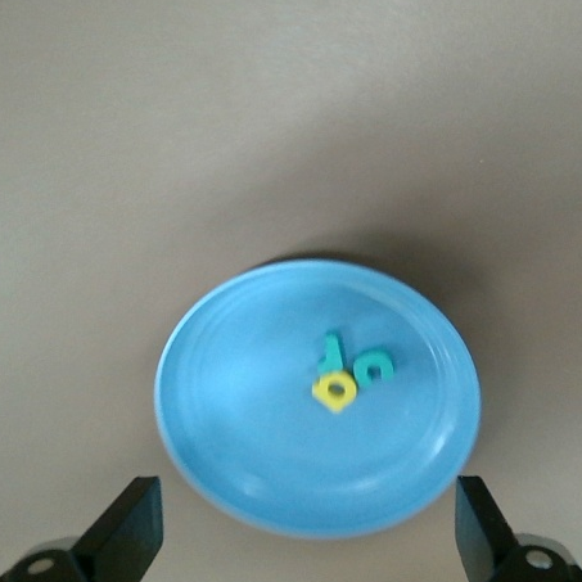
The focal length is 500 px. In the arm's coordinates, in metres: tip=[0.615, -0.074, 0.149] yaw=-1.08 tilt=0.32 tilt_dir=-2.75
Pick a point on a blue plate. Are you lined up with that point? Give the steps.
Blue plate: at (296, 465)
Where the gripper would land: (331, 306)
Gap right in the image: about -0.028 m
Gap up in the image: about -0.116 m
Image right, in the arm's axes = (cos(yaw), sin(yaw)) = (cos(-1.08), sin(-1.08)) = (0.471, -0.882)
Image up, in the arm's axes = (-sin(yaw), cos(yaw)) = (0.882, 0.471)
Move = gap right * image right + gap up * image up = -0.028 * (0.471, -0.882) + (-0.116) * (0.882, 0.471) = (-0.116, -0.030) m
Target = tip + move = (0.615, -0.074) + (-0.116, -0.030) = (0.499, -0.104) m
Length of the move = sqrt((-0.116)^2 + (-0.030)^2) = 0.120 m
Lined up (within 0.02 m)? 0.120 >= 0.02, so no
